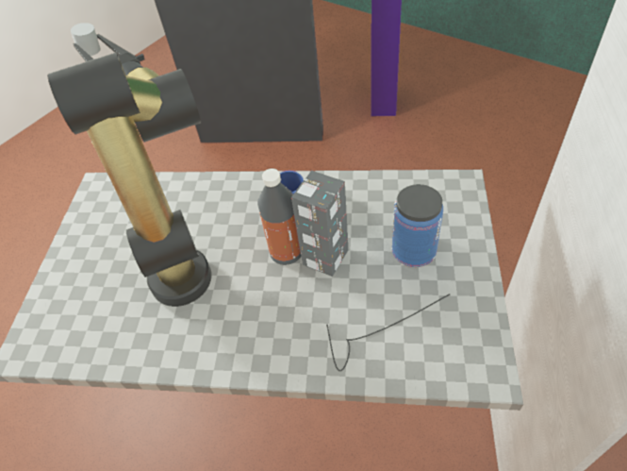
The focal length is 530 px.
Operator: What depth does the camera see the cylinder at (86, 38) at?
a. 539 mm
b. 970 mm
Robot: b. 970 mm
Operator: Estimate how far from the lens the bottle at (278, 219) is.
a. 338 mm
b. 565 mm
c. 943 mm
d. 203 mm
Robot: c. 943 mm
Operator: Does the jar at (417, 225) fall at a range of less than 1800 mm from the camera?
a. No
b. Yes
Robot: b. Yes
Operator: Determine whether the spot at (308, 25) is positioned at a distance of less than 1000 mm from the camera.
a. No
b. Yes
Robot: a. No
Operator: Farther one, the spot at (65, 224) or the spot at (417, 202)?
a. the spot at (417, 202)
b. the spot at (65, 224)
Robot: b. the spot at (65, 224)
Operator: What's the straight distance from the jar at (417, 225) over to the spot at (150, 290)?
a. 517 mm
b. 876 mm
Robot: a. 517 mm
